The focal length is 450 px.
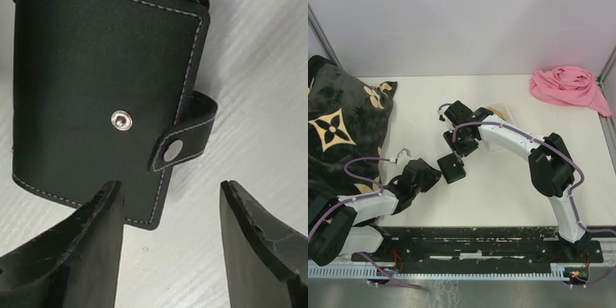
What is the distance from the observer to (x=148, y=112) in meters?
0.18

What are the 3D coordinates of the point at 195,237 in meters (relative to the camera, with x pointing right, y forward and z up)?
(0.022, 0.232, -0.043)

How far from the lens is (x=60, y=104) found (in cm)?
18.7

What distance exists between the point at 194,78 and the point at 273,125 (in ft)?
0.15

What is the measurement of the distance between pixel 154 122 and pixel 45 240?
0.299 ft

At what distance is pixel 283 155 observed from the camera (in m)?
0.20

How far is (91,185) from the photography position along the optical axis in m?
0.20

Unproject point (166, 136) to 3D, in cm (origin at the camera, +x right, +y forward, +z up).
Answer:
(0.5, 16.9, 0.7)

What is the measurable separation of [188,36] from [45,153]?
8.5 centimetres

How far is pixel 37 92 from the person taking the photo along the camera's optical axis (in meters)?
0.19

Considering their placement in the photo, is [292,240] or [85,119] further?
[85,119]

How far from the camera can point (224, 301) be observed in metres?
0.25

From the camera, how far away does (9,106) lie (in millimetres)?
213

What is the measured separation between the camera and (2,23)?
7.53 inches

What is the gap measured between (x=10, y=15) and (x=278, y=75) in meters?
0.12

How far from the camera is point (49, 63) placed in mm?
179

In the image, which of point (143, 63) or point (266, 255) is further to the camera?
point (143, 63)

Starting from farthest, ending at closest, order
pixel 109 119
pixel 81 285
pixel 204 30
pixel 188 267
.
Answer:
pixel 188 267, pixel 109 119, pixel 204 30, pixel 81 285

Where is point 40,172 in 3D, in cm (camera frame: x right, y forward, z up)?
(-5.2, 20.8, -0.8)

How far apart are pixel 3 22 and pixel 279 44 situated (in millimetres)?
116

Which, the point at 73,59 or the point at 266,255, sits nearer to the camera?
the point at 266,255

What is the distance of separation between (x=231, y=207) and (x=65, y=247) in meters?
0.05

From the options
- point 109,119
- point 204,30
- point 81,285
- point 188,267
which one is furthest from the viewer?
point 188,267
